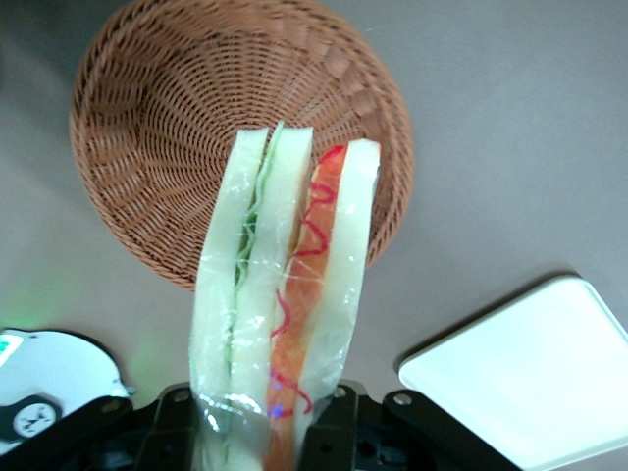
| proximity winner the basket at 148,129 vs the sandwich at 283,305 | sandwich |
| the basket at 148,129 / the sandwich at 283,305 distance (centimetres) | 31.0 |
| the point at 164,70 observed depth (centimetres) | 32.5 |
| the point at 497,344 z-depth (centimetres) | 49.4 |
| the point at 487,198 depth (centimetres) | 38.8 |
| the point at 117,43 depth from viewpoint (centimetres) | 27.9 |
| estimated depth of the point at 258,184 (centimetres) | 12.0 |
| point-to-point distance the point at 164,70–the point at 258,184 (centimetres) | 26.7 |
